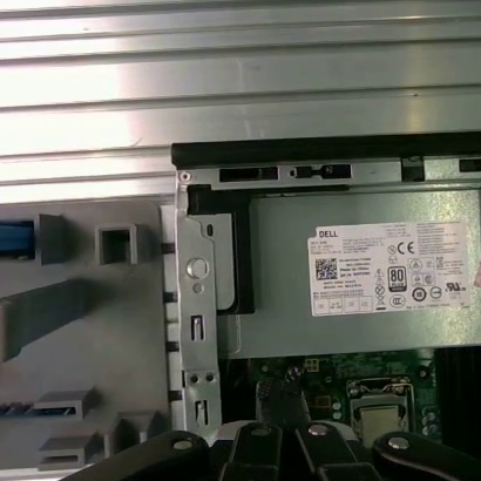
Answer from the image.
Determine whether the white sticker at (407, 265) is narrower than 6 centimeters. Answer: yes
longest dimension the white sticker at (407, 265)
Answer in cm. Leave out the unit. Answer: 7.6
depth from camera for the white sticker at (407, 265)
Answer in cm. Leave out the unit. Answer: 22.2
